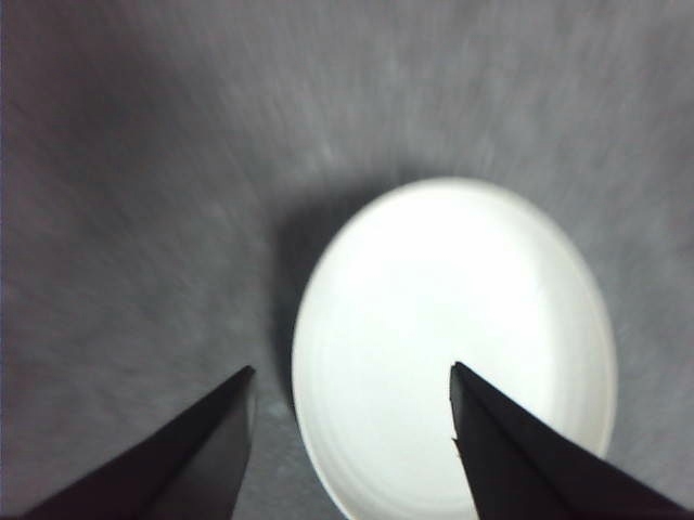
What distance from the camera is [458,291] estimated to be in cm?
30.8

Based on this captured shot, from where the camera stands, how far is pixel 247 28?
0.966 feet

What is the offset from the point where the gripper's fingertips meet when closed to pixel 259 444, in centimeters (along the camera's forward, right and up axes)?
(14.1, -5.2, -6.9)

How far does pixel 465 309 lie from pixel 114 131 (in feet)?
0.74

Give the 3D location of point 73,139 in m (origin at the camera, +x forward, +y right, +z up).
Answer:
(0.258, -0.147, 0.063)

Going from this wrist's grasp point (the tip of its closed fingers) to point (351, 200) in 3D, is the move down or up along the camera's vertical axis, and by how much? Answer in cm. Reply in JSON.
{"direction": "up", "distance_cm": 6.6}

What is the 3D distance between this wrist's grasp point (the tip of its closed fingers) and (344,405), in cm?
15.6

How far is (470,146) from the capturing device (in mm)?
333

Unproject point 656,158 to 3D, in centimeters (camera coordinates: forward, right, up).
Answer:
(38.4, 23.4, 7.9)

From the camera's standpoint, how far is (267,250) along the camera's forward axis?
281 mm

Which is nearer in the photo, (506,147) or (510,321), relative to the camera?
(510,321)

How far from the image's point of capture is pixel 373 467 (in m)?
0.27

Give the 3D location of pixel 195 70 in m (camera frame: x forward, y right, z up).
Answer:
(0.282, -0.091, 0.108)

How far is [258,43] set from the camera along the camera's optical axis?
0.970ft

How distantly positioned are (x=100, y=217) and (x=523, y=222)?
0.24 metres

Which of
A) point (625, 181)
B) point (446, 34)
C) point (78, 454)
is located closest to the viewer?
point (78, 454)

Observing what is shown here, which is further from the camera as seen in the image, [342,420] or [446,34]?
[446,34]

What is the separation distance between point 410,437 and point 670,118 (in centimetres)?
32.8

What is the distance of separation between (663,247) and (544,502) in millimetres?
364

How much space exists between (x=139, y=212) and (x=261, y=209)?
65 millimetres

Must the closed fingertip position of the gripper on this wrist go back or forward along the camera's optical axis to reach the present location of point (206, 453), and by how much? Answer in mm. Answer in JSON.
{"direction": "back", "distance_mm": 34}

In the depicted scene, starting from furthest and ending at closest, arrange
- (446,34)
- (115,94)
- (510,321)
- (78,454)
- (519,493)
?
(446,34) > (510,321) > (115,94) > (78,454) > (519,493)

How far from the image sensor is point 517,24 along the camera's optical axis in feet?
1.18

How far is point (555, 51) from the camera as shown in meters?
0.37

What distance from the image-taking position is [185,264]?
0.27 meters

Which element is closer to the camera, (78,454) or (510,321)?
(78,454)
